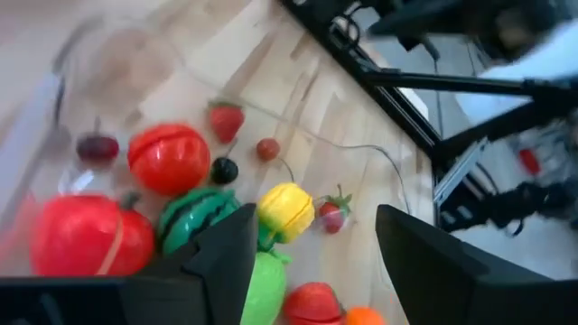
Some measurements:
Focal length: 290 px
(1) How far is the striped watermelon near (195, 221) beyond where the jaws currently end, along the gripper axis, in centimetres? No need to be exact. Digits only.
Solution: 6
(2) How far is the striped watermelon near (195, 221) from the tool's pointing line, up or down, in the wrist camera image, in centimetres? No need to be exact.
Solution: down: 4
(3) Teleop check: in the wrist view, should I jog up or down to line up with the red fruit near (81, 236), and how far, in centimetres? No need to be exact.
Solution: down: 3
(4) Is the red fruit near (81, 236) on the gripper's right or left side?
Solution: left
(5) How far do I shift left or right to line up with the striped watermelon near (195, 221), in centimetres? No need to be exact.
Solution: left: 7
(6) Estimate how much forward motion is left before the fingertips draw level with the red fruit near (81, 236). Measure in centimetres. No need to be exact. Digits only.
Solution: 3
